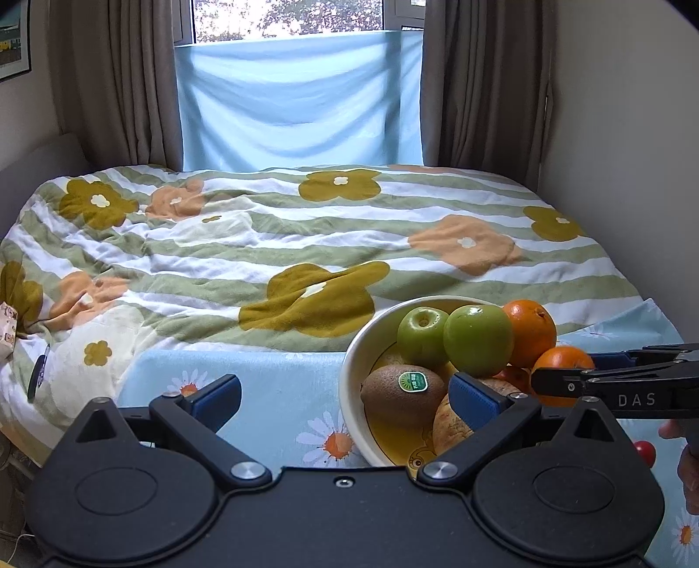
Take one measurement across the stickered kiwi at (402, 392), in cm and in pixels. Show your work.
Real size: about 4.7 cm
Opposite edges: (391, 424), (412, 365)
Size in the image = sqrt((412 - 391)^2 + (424 - 365)^2) = 63 px
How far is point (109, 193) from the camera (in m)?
0.918
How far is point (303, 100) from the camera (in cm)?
122.7
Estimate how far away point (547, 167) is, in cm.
112.6
